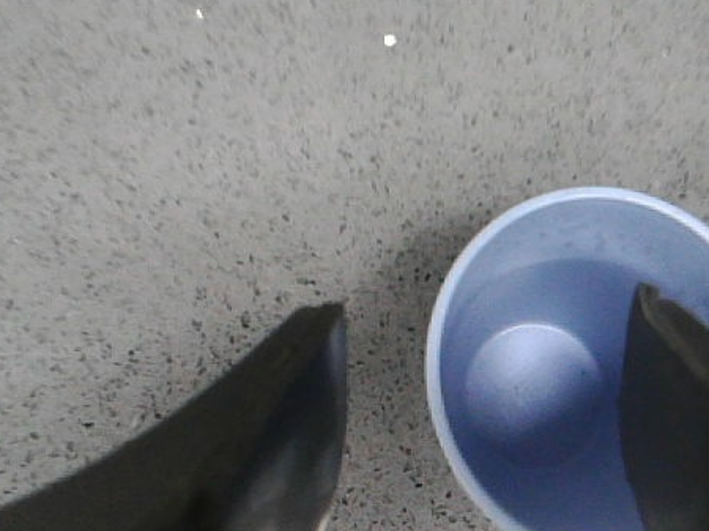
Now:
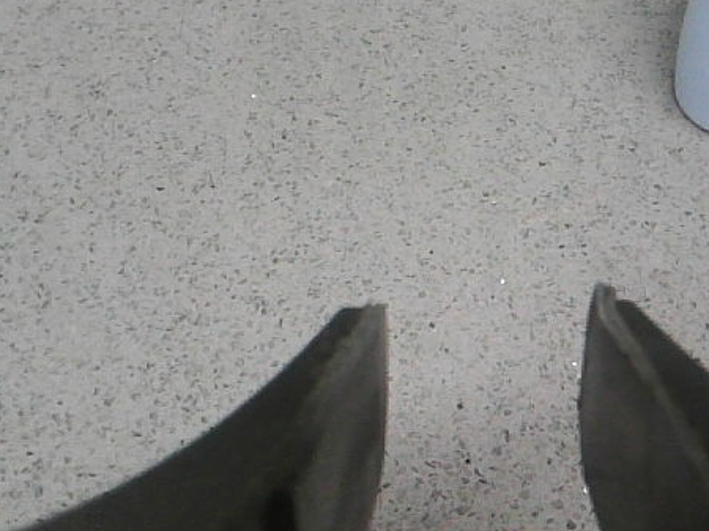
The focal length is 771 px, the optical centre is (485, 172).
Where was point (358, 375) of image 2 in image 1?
on the gripper
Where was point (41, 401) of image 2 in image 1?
out of view
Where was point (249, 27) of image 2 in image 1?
[186, 142]
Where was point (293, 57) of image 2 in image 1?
[250, 189]
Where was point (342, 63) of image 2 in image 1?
[316, 194]
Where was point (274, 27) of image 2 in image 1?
[220, 139]
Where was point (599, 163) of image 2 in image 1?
hidden
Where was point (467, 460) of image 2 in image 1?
out of view
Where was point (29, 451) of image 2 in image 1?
out of view
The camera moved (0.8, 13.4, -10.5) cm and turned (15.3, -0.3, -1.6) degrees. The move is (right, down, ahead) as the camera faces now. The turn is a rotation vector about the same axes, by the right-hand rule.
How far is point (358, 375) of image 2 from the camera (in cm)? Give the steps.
Match in image 1: it moves with the camera, so can't triangulate
Estimated depth ≈ 9.9 cm
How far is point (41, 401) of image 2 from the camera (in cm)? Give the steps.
Match in image 1: out of view, so can't triangulate
Estimated depth ≈ 27.1 cm
